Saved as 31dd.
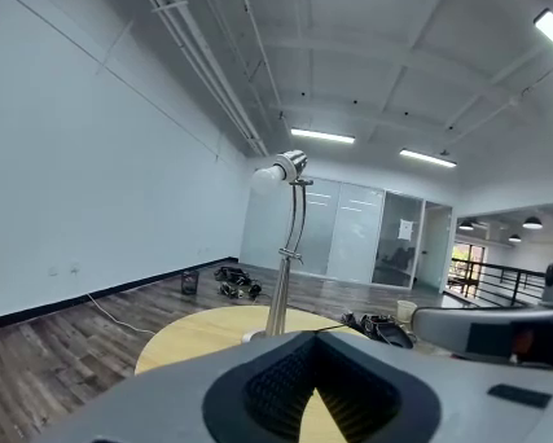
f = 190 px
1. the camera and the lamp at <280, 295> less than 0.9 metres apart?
yes
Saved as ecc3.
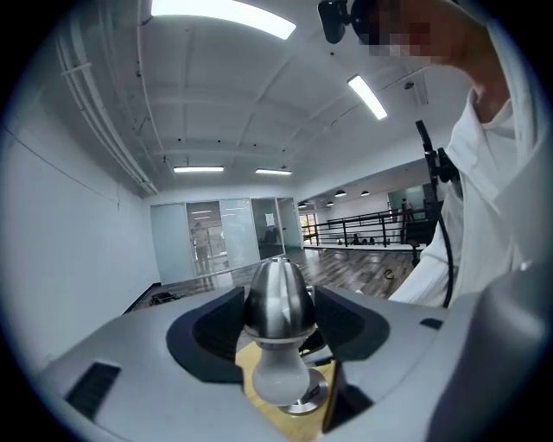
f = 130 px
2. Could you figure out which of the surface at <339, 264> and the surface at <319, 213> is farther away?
the surface at <319, 213>
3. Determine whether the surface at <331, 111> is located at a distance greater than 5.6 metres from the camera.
no
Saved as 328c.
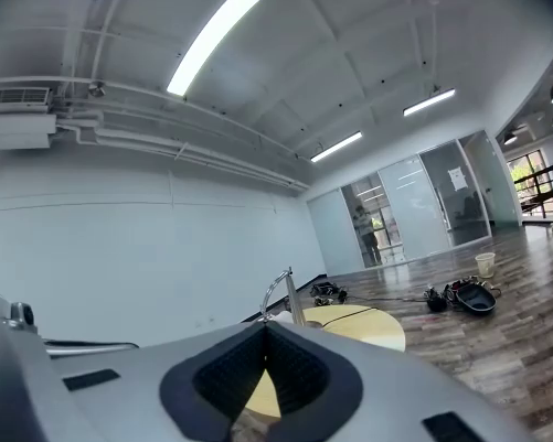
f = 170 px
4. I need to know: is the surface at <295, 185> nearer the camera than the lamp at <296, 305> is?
no
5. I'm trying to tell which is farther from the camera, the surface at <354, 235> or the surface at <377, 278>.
the surface at <354, 235>
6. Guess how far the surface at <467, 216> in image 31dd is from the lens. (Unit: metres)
3.53 metres
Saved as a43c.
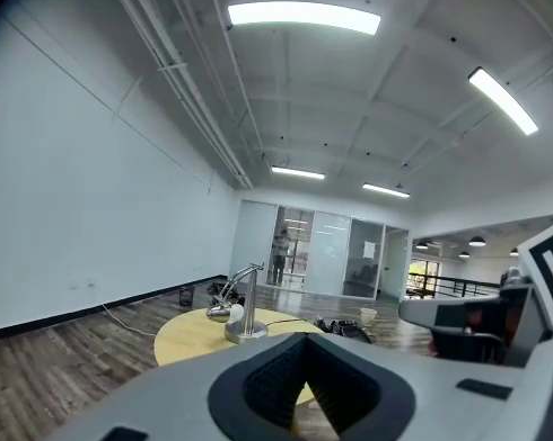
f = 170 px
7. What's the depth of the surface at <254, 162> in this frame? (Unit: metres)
4.98 metres
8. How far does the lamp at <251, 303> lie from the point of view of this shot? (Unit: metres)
0.53 metres
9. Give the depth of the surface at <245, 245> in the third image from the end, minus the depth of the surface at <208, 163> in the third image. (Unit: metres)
1.81 metres
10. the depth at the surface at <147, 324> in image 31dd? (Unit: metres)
1.51 metres
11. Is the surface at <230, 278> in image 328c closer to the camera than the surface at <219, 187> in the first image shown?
yes
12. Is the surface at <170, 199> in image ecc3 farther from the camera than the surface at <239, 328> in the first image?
yes
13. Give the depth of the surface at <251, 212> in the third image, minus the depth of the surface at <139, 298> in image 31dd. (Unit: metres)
1.66 metres
